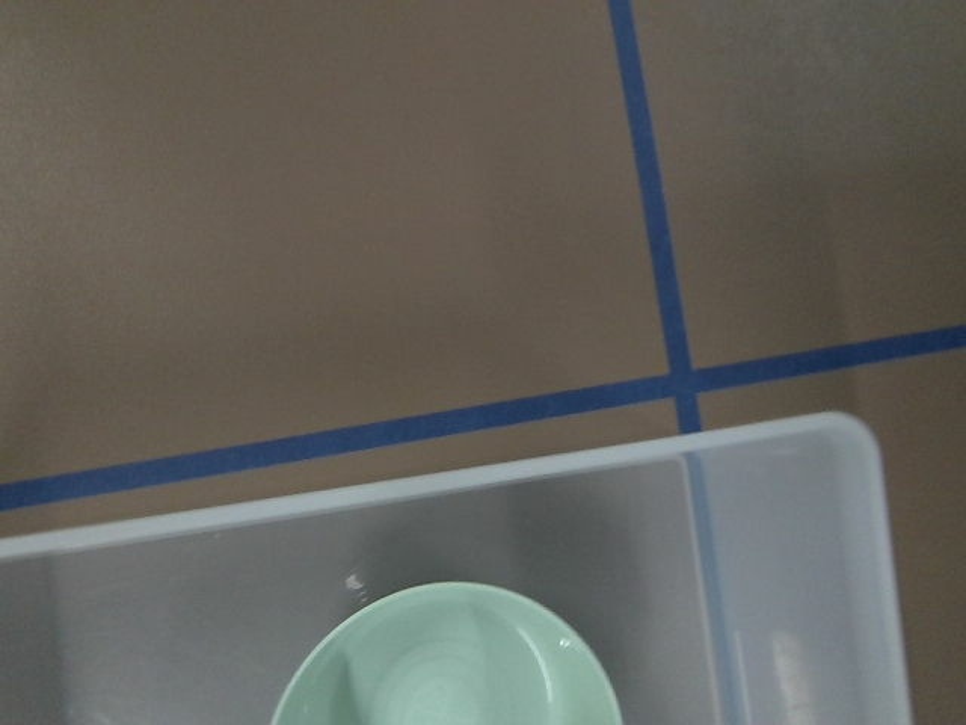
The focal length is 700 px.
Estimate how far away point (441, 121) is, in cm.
29.7
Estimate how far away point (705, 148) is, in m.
0.310
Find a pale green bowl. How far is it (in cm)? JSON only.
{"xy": [455, 653], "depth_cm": 28.1}
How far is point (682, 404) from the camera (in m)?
0.300
